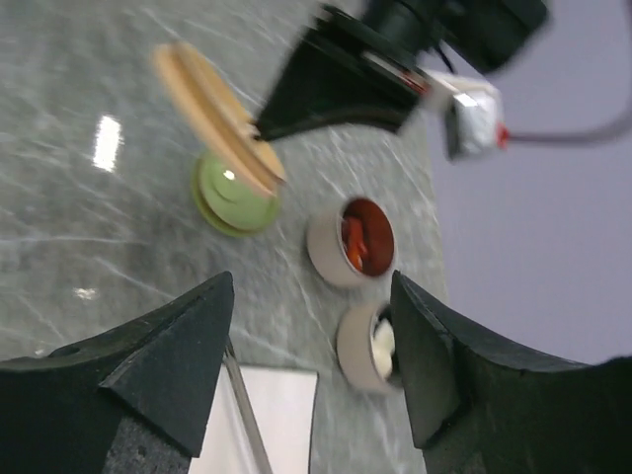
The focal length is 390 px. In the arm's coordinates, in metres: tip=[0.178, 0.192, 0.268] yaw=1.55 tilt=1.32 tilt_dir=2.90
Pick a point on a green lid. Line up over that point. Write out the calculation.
Green lid: at (231, 207)
Spot straight below the gripper: (119, 336)
Offset right in the image ≈ 0.089 m
Offset up in the image ≈ 0.147 m
Image right, in the arm's axes = (cos(yaw), sin(yaw)) = (cos(1.55), sin(1.55)) = (0.021, 1.000)
Image up, in the arm's axes = (-sin(yaw), cos(yaw)) = (-1.000, 0.021)
Move = offset right * image right + offset up * image up = 0.089 * (0.021, 1.000) + 0.147 * (-1.000, 0.021) = (-0.145, 0.092) m
Target = tip + move = (0.178, 0.192) + (-0.145, 0.092) = (0.033, 0.284) m
Length of the move = sqrt((-0.145)^2 + 0.092^2) = 0.172 m
Lined up before the move (within 0.02 m)? 0.172 >= 0.02, so no
